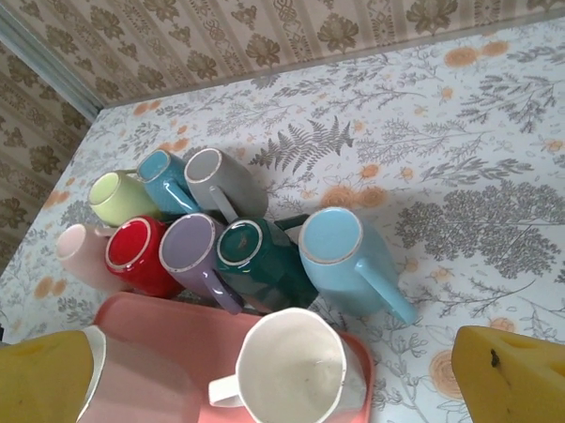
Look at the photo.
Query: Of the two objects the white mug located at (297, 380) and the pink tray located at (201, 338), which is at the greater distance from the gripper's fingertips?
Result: pink tray
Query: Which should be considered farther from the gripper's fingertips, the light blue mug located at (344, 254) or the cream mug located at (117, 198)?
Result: cream mug
